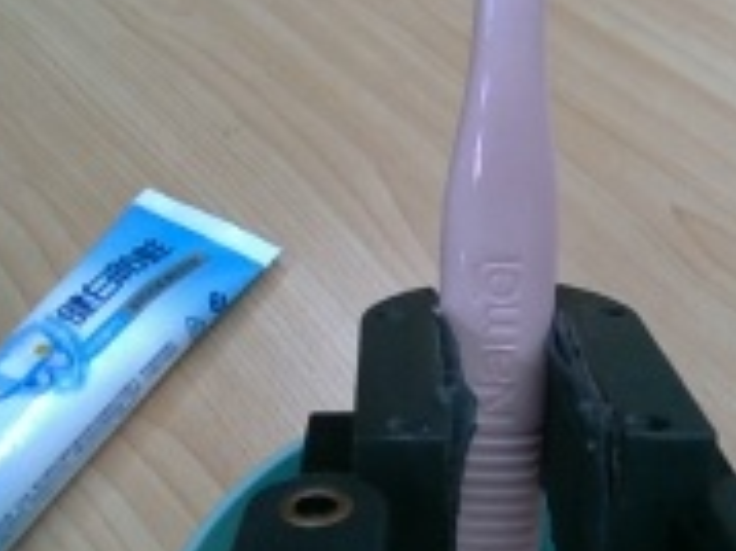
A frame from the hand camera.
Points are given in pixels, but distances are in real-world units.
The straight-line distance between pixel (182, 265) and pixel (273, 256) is 28 millimetres.
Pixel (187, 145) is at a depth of 337 millimetres.
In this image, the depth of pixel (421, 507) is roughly 76 millimetres.
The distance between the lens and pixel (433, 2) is 356 millimetres.
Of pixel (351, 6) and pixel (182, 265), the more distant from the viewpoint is pixel (351, 6).
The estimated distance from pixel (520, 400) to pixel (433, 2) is 287 millimetres.
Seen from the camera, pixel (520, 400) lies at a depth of 96 millimetres.
